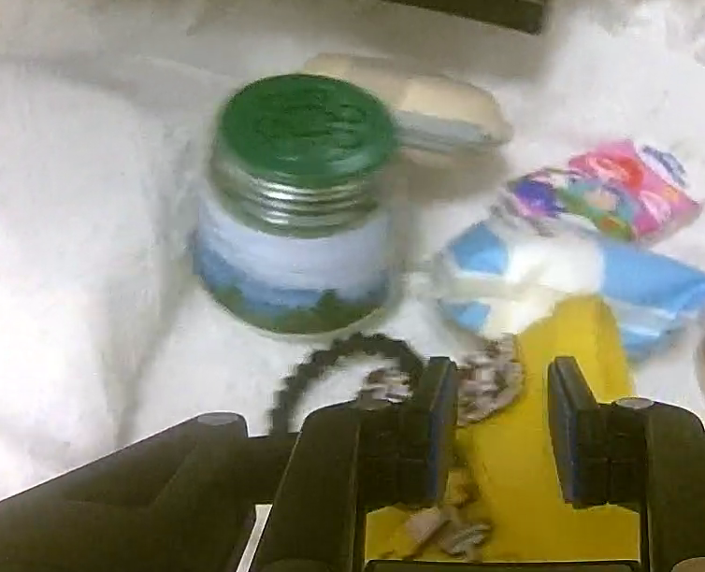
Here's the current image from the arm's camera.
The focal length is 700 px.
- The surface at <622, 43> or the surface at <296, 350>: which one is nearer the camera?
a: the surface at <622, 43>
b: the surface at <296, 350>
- b: the surface at <296, 350>
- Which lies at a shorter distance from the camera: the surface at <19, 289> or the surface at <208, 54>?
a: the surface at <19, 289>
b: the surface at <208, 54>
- a: the surface at <19, 289>
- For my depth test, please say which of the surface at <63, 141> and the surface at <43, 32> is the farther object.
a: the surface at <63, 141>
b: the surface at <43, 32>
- b: the surface at <43, 32>
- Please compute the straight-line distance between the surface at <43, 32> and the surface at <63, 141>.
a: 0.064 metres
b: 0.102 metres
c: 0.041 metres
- b: 0.102 metres
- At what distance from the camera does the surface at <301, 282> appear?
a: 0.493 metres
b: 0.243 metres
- b: 0.243 metres
